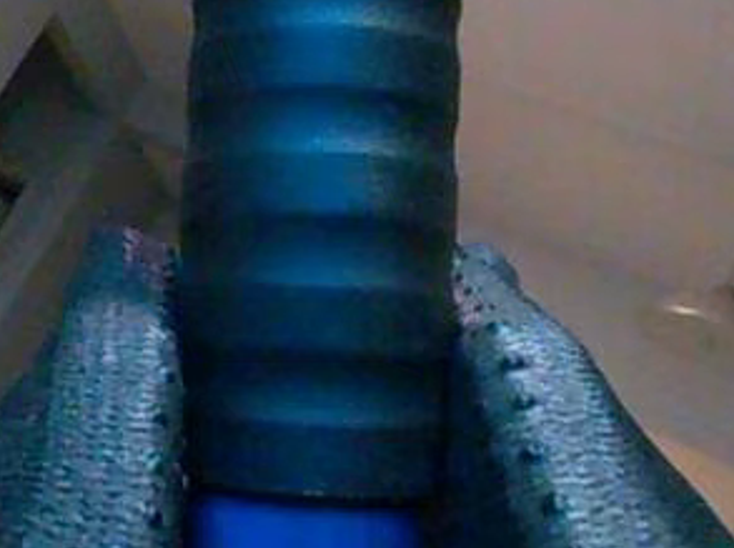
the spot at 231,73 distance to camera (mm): 82
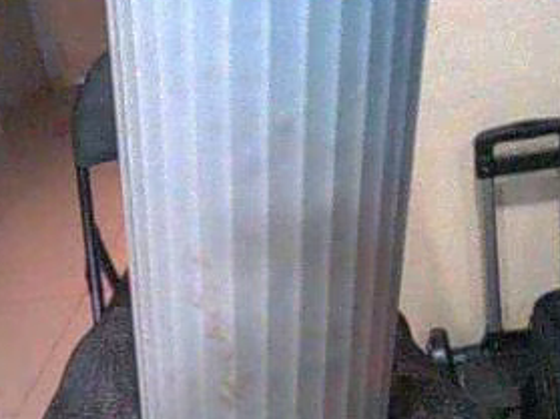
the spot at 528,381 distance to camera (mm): 1047
